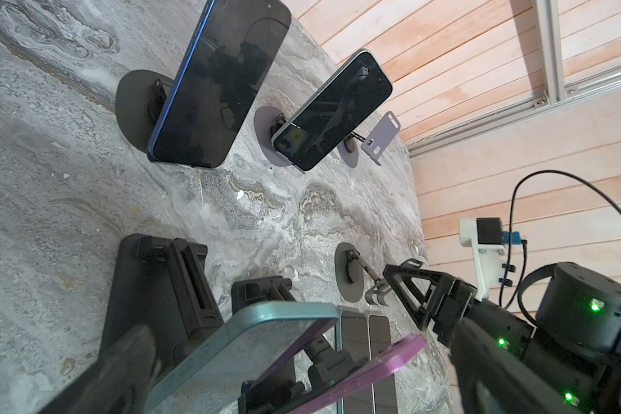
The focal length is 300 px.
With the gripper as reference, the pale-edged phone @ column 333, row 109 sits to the right.
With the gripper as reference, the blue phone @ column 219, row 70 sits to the left.
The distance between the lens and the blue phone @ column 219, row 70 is 227 millimetres.
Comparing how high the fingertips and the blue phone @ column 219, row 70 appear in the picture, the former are lower.
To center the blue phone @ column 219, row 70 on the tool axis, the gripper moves 62 millimetres to the left and 44 millimetres up.
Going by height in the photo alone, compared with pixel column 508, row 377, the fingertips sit higher.
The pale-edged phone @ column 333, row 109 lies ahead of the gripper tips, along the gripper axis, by 262 millimetres.
